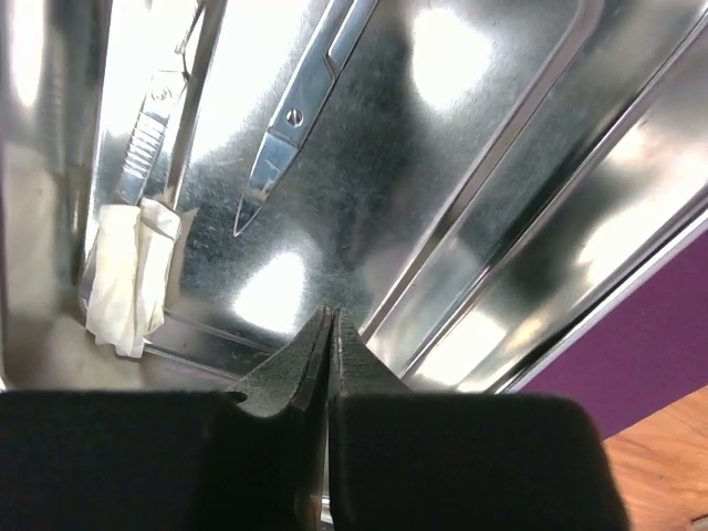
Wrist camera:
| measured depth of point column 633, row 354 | 0.185 meters |
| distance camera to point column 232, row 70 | 0.122 meters |
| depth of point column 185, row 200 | 0.147 meters |
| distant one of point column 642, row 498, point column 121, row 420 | Point column 642, row 498 |
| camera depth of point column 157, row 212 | 0.149 meters |
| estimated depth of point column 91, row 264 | 0.160 meters |
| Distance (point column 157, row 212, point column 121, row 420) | 0.130 meters |
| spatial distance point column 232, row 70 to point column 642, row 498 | 0.327 meters |
